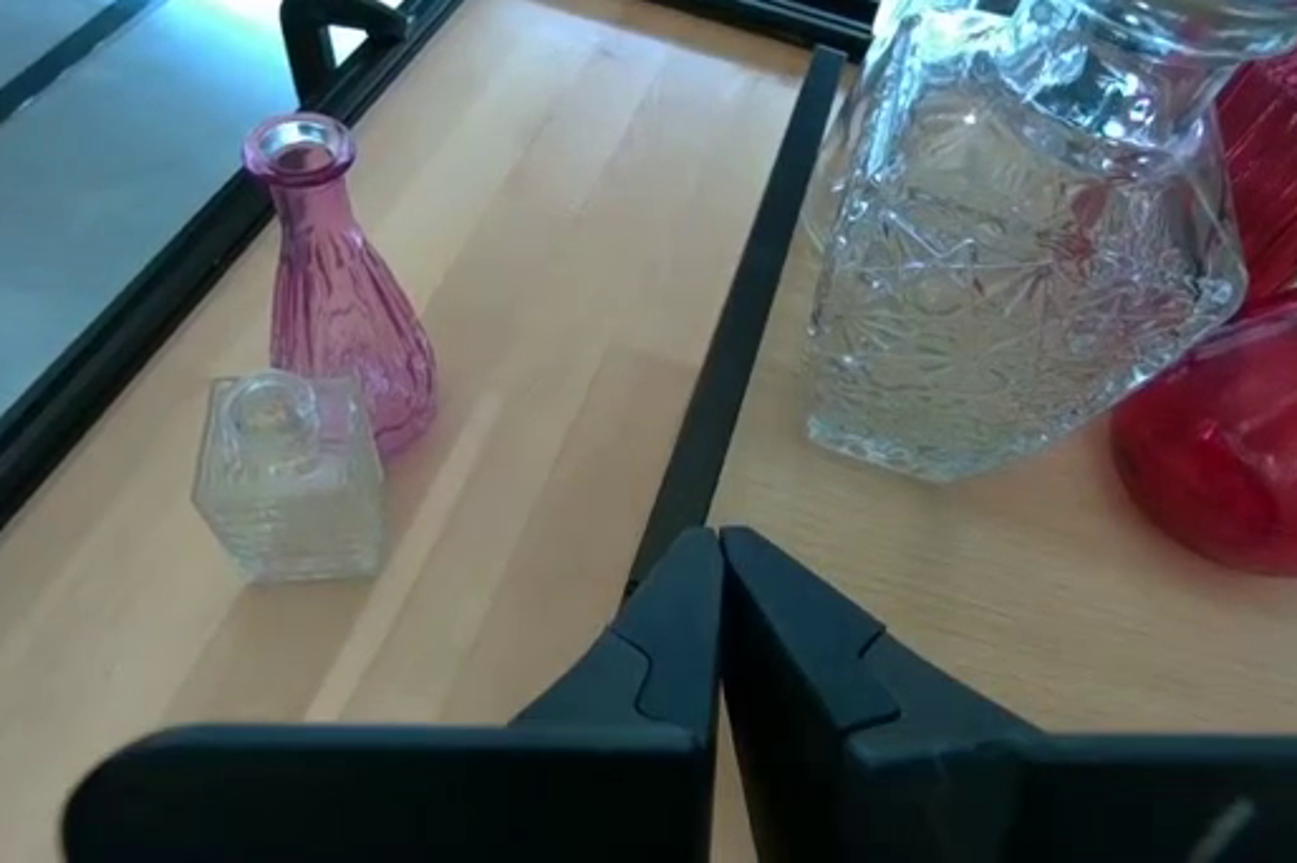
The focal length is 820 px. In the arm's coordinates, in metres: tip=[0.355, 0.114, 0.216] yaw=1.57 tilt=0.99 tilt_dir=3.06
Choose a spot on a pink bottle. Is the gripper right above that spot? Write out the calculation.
Pink bottle: at (339, 296)
Spot straight below the gripper: (586, 844)
Offset right in the picture ~ -0.104 m
Offset up in the picture ~ 0.165 m
Picture right, in the arm's axes = (cos(yaw), sin(yaw)) = (cos(1.57), sin(1.57)) = (0.001, 1.000)
Picture up, in the arm's axes = (-sin(yaw), cos(yaw)) = (-1.000, 0.001)
Move = offset right * picture right + offset up * picture up = -0.104 * (0.001, 1.000) + 0.165 * (-1.000, 0.001) = (-0.165, -0.104) m
Target = tip + move = (0.355, 0.114) + (-0.165, -0.104) = (0.190, 0.010) m
Distance to move = sqrt((-0.165)**2 + (-0.104)**2) = 0.195 m
Lined up (within 0.02 m)? 0.195 >= 0.02, so no
